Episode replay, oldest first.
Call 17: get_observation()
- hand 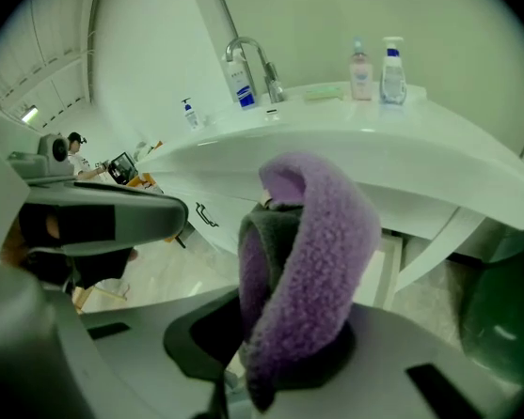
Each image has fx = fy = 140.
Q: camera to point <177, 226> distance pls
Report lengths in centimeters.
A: 9.2 cm
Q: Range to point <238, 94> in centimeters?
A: 47.0 cm
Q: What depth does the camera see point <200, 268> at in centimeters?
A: 98.0 cm
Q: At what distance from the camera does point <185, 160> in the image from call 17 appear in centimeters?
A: 23.4 cm
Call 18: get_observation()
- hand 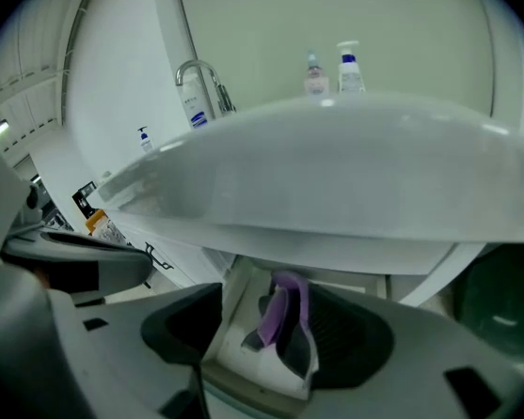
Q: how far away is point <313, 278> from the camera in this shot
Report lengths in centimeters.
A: 24.0 cm
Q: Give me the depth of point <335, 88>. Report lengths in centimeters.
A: 29.5 cm
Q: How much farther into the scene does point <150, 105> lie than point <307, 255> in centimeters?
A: 42.4 cm
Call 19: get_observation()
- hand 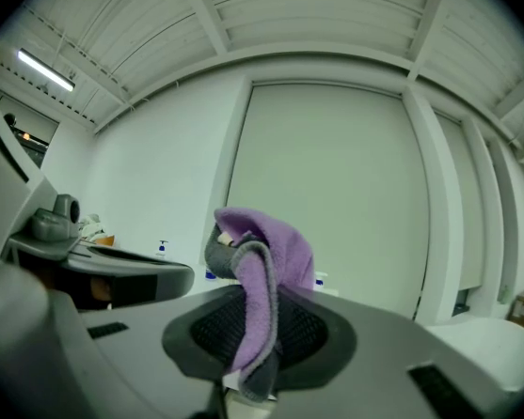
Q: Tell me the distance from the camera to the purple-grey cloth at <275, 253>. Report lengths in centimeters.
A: 10.5 cm
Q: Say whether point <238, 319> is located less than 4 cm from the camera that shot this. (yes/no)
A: no
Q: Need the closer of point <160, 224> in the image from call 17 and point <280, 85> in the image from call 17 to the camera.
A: point <160, 224> in the image from call 17
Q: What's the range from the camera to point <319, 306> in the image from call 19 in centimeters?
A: 6.0 cm
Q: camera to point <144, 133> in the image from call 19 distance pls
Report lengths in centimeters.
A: 124.3 cm
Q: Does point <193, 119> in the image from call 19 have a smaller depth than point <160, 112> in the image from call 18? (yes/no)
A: no
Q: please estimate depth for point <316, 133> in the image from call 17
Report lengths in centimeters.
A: 10.2 cm
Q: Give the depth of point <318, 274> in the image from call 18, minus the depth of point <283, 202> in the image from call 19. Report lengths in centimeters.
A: -69.7 cm
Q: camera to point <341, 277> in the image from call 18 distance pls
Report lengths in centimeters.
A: 20.7 cm
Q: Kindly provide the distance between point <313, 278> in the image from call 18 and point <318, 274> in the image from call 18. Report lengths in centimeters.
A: 2.4 cm
